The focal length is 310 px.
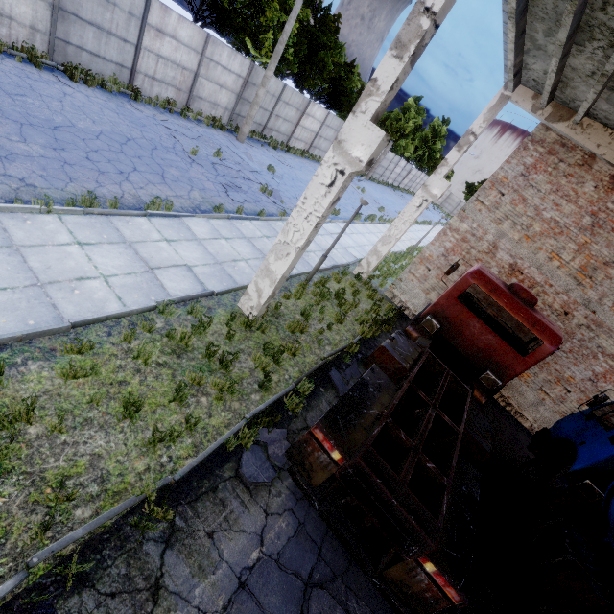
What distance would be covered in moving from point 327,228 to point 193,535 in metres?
13.8

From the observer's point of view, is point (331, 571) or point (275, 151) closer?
point (331, 571)

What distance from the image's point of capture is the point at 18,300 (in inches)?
193

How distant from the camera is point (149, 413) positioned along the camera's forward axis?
477 cm

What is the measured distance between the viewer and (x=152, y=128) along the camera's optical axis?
12.7 metres

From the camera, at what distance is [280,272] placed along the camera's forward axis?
6785mm

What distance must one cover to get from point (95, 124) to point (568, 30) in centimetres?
1281

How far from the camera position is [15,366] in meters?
4.26

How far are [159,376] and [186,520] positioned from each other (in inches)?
88.2

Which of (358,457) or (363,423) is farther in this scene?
(363,423)

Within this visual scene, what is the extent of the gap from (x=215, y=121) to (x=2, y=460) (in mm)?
19583

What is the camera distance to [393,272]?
51.3 feet

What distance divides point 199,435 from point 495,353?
768cm

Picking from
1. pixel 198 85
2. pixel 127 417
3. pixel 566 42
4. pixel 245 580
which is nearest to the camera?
pixel 245 580

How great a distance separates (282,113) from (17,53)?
14.3 m

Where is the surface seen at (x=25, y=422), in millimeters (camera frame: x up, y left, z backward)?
(-1461, 3559, -3881)

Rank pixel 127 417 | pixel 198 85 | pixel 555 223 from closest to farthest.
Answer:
pixel 127 417 → pixel 555 223 → pixel 198 85

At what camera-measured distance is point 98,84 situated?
41.7 feet

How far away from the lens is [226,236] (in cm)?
980

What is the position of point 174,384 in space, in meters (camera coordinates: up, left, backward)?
(-1.34, 2.31, -5.33)

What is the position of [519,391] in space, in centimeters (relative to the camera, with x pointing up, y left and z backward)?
(-322, -806, -1165)

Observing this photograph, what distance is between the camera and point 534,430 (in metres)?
11.6

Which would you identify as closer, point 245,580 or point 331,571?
point 245,580
